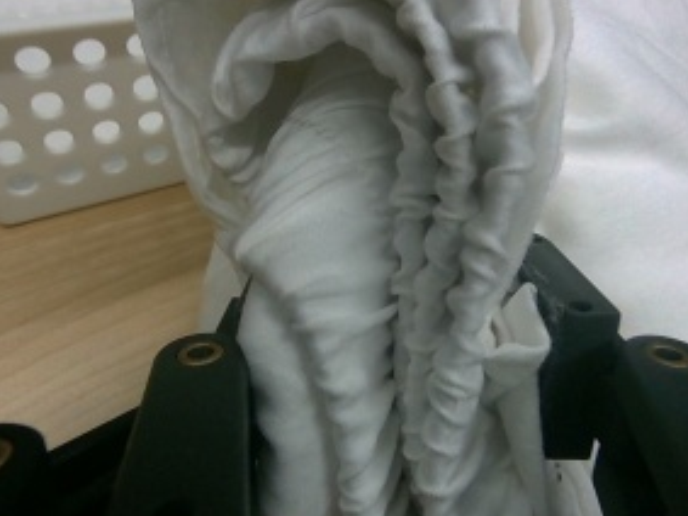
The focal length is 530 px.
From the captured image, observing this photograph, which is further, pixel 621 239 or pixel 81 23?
pixel 81 23

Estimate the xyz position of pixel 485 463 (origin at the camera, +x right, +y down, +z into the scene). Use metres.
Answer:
(0.022, 0.032, 0.082)

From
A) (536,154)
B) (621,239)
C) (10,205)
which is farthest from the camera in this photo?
(10,205)

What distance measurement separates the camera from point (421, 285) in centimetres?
7.4

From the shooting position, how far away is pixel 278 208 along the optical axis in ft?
0.264

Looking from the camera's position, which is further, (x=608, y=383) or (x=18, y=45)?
(x=18, y=45)

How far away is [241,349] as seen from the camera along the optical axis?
0.080 m

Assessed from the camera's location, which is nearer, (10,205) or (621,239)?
(621,239)

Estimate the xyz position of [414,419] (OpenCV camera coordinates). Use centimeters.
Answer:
(1.0, 2.4, 7.8)

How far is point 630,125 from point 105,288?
167 mm

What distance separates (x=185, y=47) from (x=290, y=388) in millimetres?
60

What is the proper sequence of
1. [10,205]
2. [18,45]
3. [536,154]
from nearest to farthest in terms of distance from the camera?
[536,154] < [18,45] < [10,205]

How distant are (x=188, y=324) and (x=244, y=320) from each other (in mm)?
109

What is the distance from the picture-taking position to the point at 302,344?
7.9 cm

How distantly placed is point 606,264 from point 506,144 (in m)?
0.052

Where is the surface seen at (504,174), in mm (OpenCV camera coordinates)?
(19, -10, 63)

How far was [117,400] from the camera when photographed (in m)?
0.164

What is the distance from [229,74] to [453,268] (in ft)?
0.154

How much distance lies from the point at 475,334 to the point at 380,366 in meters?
0.016

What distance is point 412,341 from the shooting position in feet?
0.251

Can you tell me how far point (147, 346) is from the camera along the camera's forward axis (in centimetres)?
17.6

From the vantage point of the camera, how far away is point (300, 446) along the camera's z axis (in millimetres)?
78

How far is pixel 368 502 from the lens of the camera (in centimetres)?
7.9
